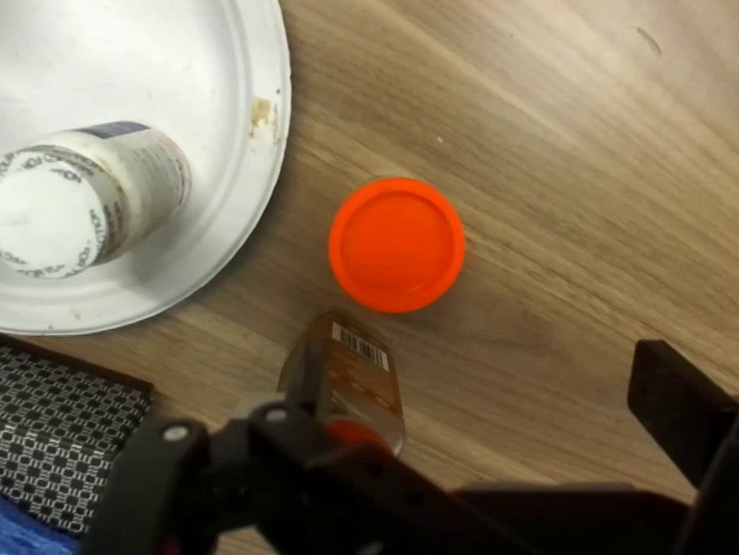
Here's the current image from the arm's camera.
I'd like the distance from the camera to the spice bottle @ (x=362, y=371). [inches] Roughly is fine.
Roughly 9 inches.
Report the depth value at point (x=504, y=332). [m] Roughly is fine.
Around 0.28 metres.
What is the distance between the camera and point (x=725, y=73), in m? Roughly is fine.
Somewhere near 0.25 metres.
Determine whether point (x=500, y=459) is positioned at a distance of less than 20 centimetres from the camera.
No.
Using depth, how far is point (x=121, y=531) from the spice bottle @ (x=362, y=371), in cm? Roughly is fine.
About 15 centimetres, straight-line.
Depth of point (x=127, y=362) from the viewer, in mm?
It's about 283 millimetres away.
